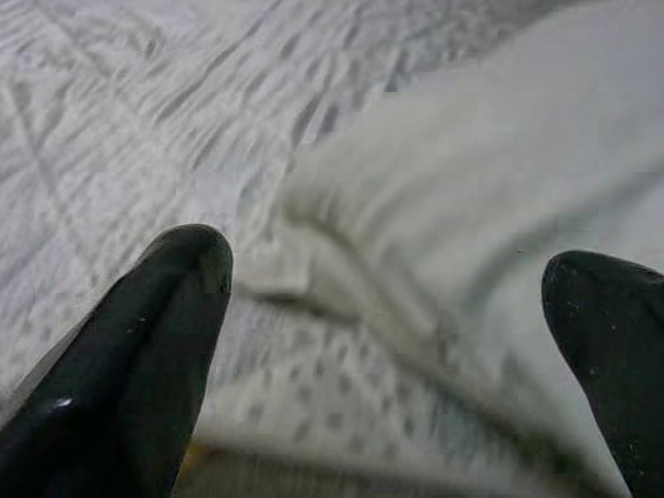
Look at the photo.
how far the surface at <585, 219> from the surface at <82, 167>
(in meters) 0.410 meters
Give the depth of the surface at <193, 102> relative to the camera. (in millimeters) 549 millimeters
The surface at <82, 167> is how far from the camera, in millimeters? 450 millimeters
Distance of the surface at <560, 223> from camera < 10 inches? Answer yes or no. Yes
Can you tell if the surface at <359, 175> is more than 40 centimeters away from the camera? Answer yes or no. No
